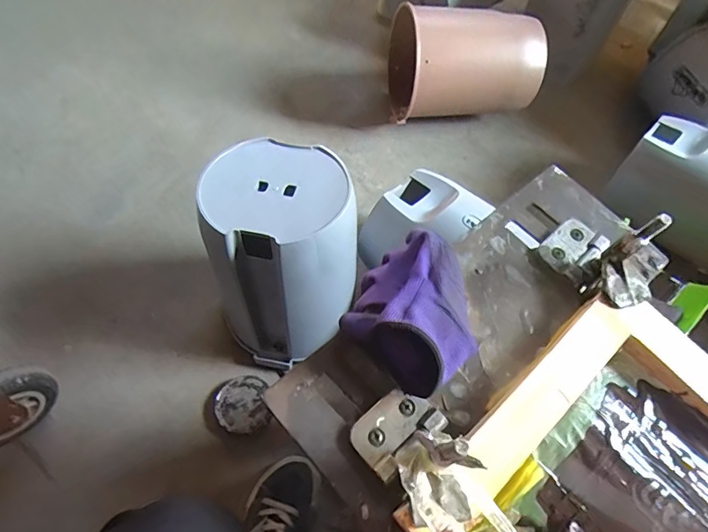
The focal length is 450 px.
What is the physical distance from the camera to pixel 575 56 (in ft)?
4.240

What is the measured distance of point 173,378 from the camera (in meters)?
0.881

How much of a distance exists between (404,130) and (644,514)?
0.993m

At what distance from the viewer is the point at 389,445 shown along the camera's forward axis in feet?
1.028

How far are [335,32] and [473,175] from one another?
2.370 feet

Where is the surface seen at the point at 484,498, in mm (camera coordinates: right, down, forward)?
(83, 148, 285)

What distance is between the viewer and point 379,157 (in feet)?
3.851

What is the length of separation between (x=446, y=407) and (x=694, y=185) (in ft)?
2.971

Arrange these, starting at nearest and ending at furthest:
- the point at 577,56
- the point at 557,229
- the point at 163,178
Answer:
the point at 557,229 < the point at 163,178 < the point at 577,56

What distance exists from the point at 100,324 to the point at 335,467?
2.691 ft

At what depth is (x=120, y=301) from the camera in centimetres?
95.7

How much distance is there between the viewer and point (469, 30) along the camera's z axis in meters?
1.025

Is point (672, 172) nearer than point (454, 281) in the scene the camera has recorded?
No

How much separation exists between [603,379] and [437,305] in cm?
14.7

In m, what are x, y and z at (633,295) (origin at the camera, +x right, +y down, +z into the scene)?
(0.226, 0.024, 0.363)

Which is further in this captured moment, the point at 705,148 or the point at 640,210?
the point at 640,210

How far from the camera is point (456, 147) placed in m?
1.158

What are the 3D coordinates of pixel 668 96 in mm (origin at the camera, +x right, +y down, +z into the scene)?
(806, -433, 1154)

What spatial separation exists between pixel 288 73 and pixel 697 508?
1.408m

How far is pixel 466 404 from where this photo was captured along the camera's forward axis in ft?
1.107

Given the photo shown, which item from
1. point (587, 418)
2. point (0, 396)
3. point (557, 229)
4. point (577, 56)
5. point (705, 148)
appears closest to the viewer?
point (587, 418)

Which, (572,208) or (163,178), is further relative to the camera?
(163,178)

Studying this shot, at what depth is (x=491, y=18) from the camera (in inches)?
40.77
